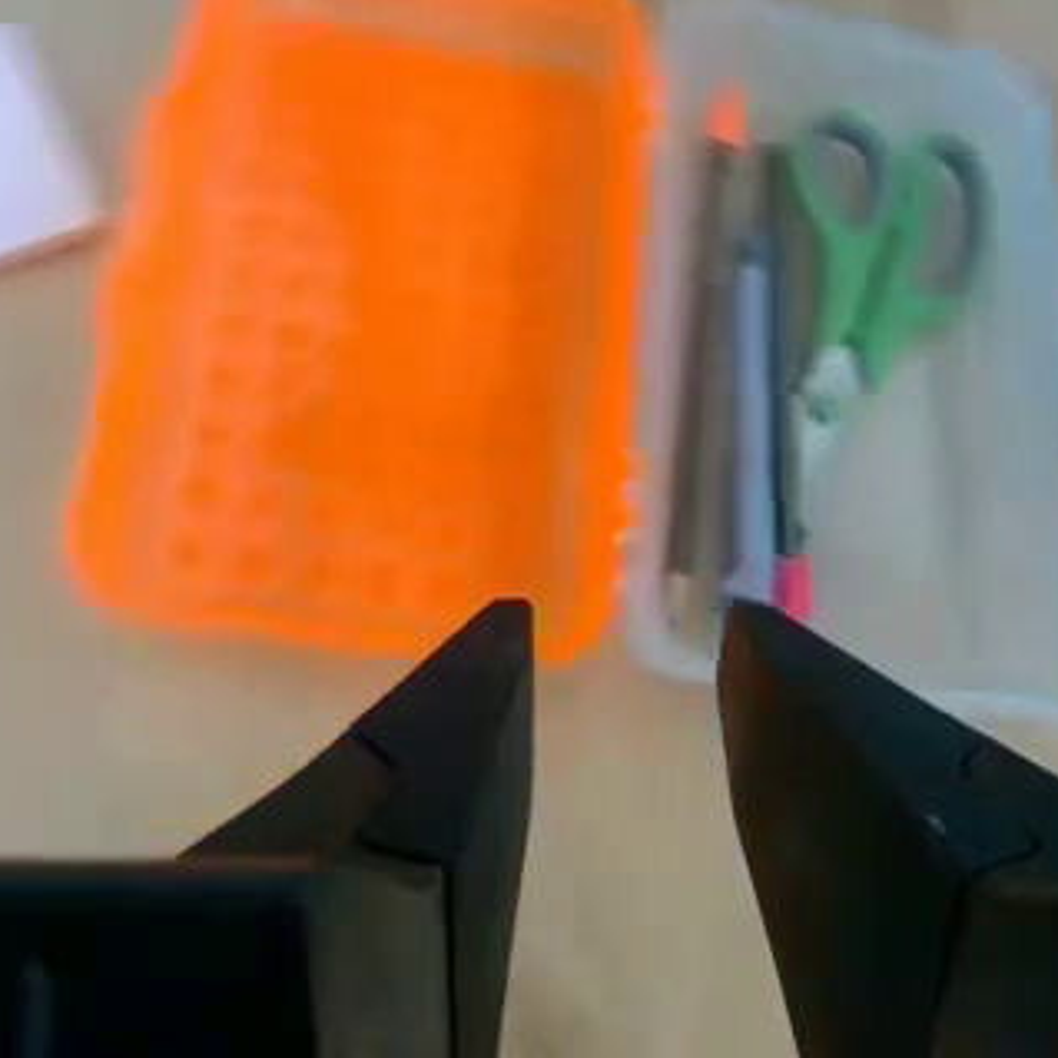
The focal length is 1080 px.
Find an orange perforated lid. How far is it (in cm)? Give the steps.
Pixel: (369, 316)
Edges: (111, 256), (633, 328)
Apparent size = sqrt((633 - 111)**2 + (328 - 256)**2) = 527 px
Actual size ~ 15.4 cm
Distance from the camera = focal length * actual size / apparent size = 1080 * 15.4 / 527 = 31.6 cm
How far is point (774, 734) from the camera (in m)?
0.086
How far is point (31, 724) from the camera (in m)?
0.266
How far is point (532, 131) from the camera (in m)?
0.346
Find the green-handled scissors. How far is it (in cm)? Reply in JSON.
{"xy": [900, 213], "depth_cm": 35.5}
